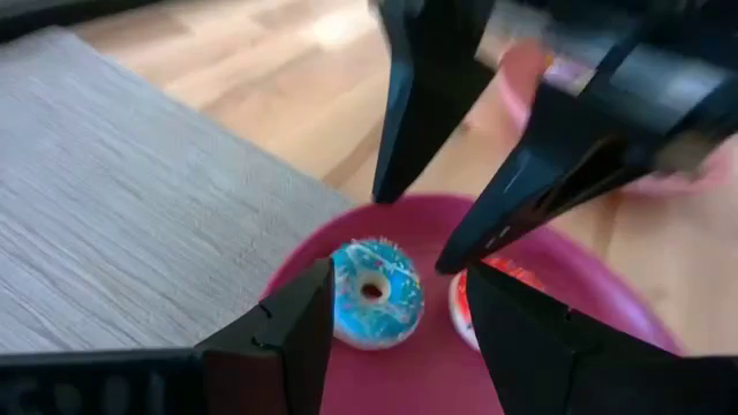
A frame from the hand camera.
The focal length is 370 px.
[request] alignment move for the blue donut located at (377, 307)?
[reply] Move 0.8 centimetres left and 3.6 centimetres down to align with the blue donut located at (377, 307).
[request] If the end effector travels 6 centimetres straight along where it's pointed, does it stop short of the blue donut located at (377, 307)? Return a boolean.
[reply] False
